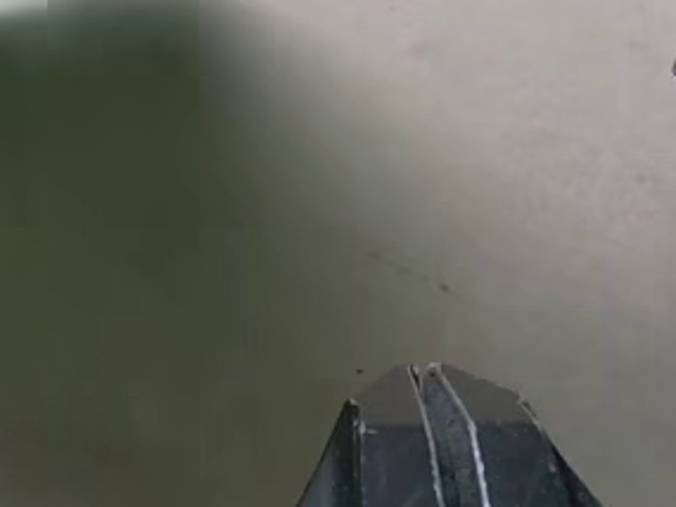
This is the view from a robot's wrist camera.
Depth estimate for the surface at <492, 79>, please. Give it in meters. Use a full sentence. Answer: The camera sees the surface at <492, 79> at a depth of 0.230m.
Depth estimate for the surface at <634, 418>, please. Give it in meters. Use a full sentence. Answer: The camera sees the surface at <634, 418> at a depth of 0.175m.
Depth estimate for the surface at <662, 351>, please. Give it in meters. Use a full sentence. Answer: The camera sees the surface at <662, 351> at a depth of 0.185m.
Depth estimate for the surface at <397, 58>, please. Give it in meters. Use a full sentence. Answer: The camera sees the surface at <397, 58> at a depth of 0.228m.
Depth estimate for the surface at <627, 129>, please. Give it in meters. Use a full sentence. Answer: The camera sees the surface at <627, 129> at a depth of 0.229m.
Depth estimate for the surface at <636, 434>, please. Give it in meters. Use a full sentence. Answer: The camera sees the surface at <636, 434> at a depth of 0.173m.
